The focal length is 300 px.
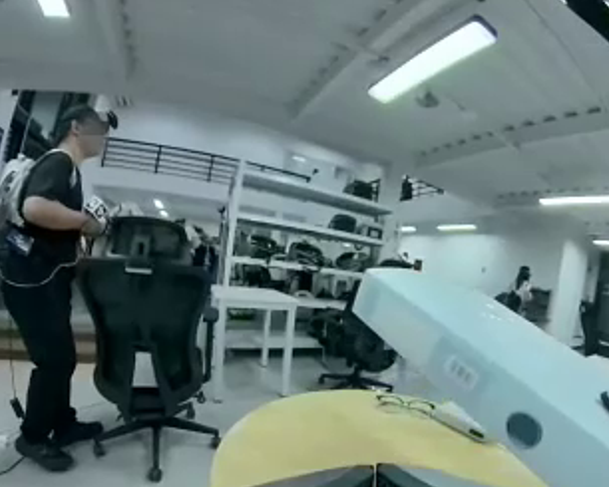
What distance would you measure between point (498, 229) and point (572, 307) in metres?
2.131

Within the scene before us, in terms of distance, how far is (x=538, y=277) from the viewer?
4.362m

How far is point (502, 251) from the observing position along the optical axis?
494.5cm

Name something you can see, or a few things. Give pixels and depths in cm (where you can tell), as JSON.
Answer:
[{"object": "office chair", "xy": [150, 358], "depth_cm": 113.9}, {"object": "person", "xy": [40, 299]}, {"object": "raised folder", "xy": [520, 388]}]

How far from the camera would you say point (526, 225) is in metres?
4.669

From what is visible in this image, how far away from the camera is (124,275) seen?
1070 millimetres

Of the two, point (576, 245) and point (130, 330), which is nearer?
point (130, 330)

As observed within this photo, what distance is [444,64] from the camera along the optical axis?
1832mm

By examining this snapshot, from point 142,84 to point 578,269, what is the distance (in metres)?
7.177

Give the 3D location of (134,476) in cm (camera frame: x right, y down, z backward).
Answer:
(-88.3, 103.7, -112.7)

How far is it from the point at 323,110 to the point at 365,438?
3.653 m

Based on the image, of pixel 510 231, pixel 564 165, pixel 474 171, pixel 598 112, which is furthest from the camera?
pixel 510 231

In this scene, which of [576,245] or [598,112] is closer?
[598,112]

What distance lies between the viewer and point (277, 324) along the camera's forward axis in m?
3.667

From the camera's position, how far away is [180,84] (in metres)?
3.281

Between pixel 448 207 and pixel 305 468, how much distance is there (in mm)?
5683

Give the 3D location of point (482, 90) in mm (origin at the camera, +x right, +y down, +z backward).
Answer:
(1539, -1501, -2419)

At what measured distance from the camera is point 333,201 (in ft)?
11.555
